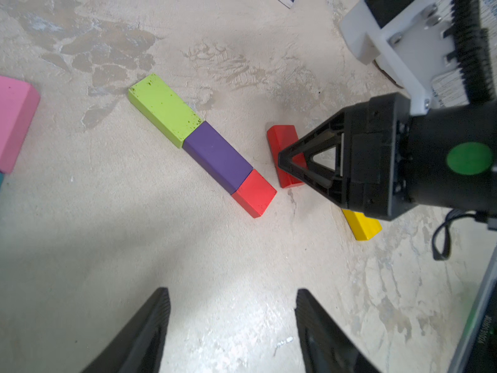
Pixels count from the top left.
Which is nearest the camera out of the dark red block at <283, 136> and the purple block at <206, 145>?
the purple block
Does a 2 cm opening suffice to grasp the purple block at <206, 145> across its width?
no
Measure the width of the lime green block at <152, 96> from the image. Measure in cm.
approx. 3.2 cm
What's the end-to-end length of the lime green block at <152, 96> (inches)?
approx. 2.4 in
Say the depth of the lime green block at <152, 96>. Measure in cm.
approx. 18.2 cm
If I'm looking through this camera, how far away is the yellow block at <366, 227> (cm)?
approx. 22.7 cm
